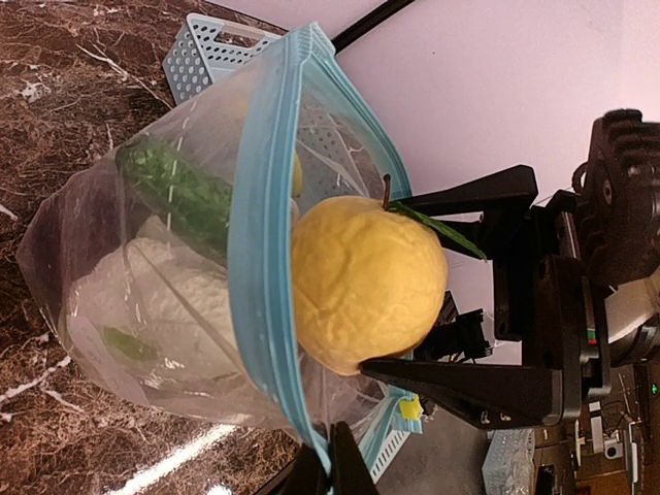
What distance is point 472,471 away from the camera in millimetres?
651

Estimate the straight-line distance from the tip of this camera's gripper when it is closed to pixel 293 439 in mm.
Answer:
309

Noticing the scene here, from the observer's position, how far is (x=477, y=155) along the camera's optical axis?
741 mm

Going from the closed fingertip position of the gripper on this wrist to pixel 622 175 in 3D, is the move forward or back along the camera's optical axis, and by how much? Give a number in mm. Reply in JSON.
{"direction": "back", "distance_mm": 20}

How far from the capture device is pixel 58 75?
273 mm

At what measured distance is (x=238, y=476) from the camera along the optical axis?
289 mm

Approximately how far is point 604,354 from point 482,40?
820 millimetres

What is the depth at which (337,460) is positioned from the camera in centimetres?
7.0

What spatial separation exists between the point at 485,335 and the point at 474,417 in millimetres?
480

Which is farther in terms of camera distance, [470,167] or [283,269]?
[470,167]

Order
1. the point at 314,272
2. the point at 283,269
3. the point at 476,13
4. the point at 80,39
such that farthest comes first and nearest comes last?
the point at 476,13, the point at 80,39, the point at 314,272, the point at 283,269

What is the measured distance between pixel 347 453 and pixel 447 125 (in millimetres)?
828

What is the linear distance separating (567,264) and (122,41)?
50.5 centimetres

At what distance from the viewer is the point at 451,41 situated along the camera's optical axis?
0.715 m

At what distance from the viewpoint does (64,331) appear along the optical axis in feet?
0.713

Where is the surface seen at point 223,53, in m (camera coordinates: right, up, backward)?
(-0.140, 0.280, -0.440)

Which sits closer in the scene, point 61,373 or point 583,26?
point 61,373

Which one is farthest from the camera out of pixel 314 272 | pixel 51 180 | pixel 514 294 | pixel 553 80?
pixel 553 80

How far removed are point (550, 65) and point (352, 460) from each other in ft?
2.809

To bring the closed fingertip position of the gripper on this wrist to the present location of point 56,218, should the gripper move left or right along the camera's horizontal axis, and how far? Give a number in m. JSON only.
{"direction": "left", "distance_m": 0.221}

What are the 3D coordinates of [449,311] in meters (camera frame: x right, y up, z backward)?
(0.309, -0.152, -0.808)

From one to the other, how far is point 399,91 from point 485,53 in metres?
0.240

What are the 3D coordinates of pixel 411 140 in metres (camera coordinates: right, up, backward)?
(0.225, 0.266, -0.827)

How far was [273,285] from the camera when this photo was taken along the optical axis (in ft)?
0.251

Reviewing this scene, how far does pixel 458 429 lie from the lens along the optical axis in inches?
25.92

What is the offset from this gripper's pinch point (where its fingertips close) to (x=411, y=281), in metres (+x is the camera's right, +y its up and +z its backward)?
(0.030, 0.043, -0.030)

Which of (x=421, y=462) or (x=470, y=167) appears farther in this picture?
(x=470, y=167)
